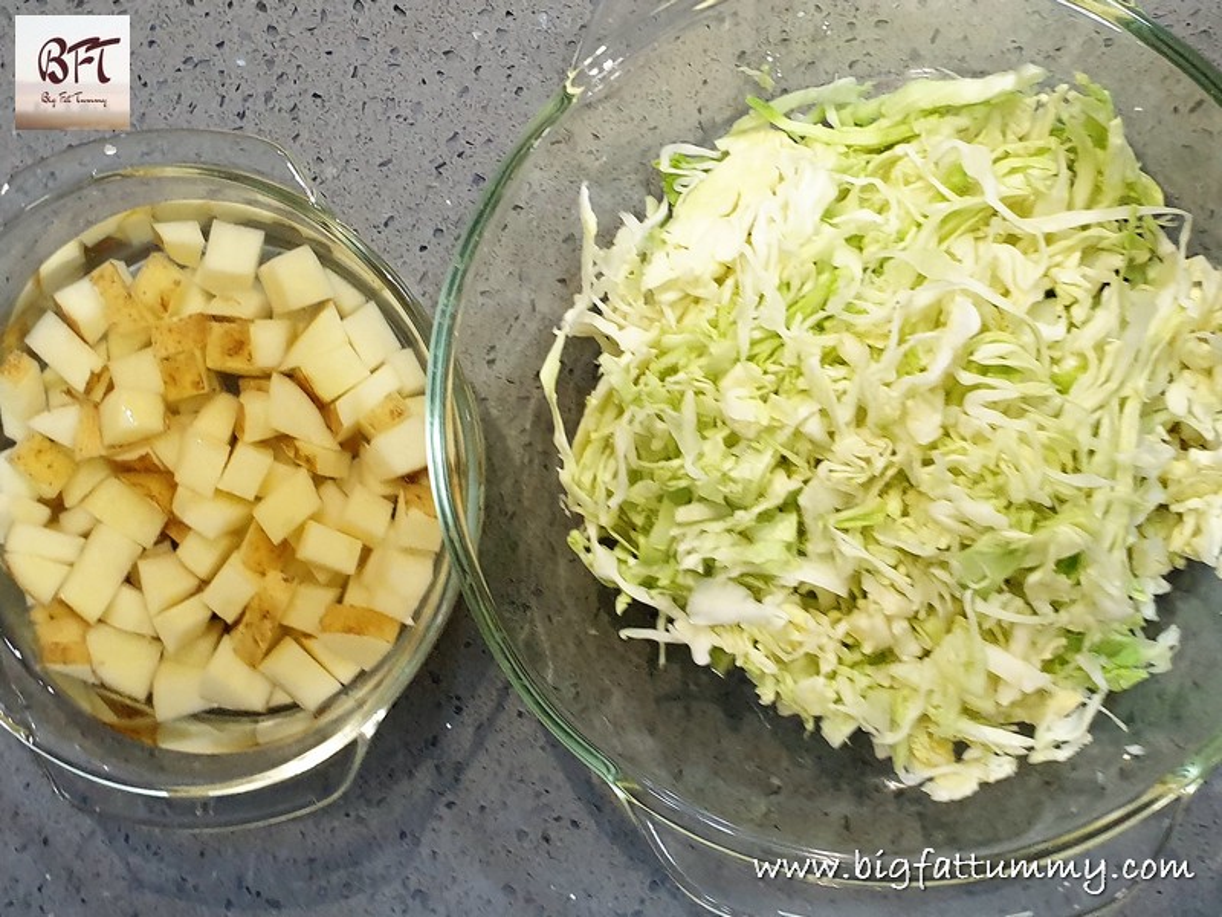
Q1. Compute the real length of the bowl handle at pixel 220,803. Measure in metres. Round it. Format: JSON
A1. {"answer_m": 0.09}

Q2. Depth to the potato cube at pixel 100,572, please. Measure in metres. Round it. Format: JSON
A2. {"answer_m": 0.48}

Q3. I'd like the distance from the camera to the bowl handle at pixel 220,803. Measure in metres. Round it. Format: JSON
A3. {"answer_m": 0.50}

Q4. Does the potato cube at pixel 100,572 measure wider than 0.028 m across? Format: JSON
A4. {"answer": false}

